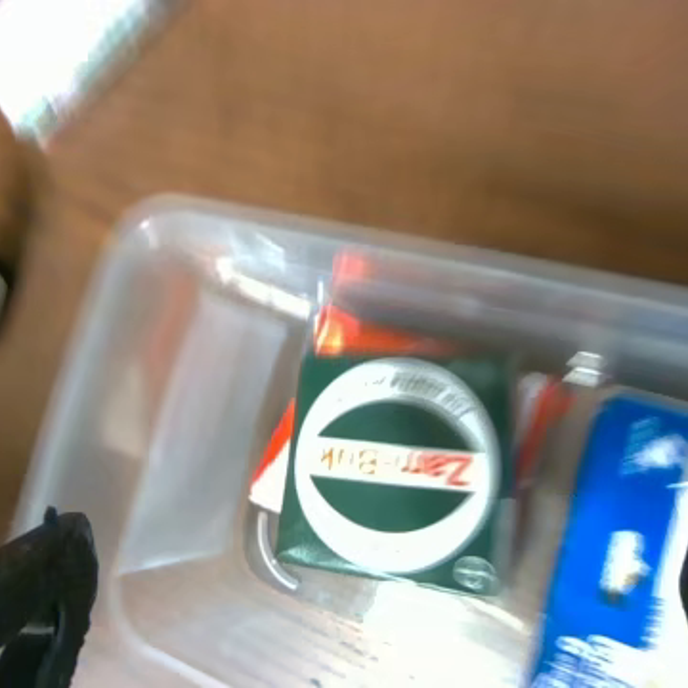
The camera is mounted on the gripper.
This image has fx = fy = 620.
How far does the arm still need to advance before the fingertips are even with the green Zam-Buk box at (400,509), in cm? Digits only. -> 6
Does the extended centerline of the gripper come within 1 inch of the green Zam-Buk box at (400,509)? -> No.
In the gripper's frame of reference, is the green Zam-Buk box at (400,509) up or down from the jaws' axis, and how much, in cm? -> down: 4
